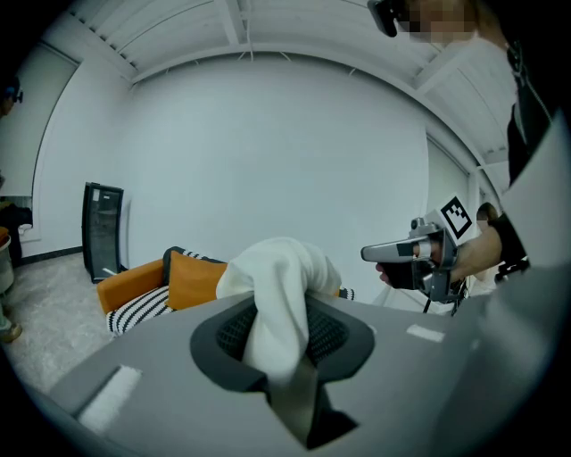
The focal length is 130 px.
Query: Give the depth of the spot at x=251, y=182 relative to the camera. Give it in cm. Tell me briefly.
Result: The spot at x=251, y=182 is at a depth of 97.2 centimeters.
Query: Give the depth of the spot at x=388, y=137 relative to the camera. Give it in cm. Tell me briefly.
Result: The depth of the spot at x=388, y=137 is 84.5 centimeters.
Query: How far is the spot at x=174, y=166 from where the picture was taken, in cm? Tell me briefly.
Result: The range from the camera to the spot at x=174, y=166 is 96.2 centimeters.
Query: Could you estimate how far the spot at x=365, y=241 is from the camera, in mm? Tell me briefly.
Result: The distance between the lens and the spot at x=365, y=241 is 980 millimeters.
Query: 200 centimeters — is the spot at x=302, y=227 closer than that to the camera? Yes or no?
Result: Yes.
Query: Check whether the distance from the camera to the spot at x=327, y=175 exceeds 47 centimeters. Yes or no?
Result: Yes.
